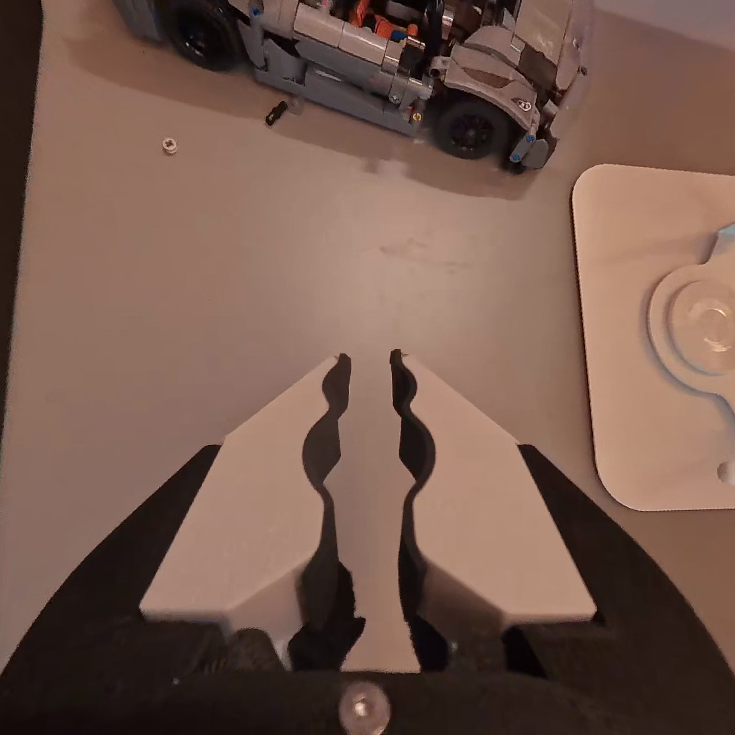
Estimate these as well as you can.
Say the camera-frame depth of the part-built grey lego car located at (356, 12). about 26.4 cm
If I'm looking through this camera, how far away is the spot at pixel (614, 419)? about 27.0 cm
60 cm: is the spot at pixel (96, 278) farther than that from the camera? no
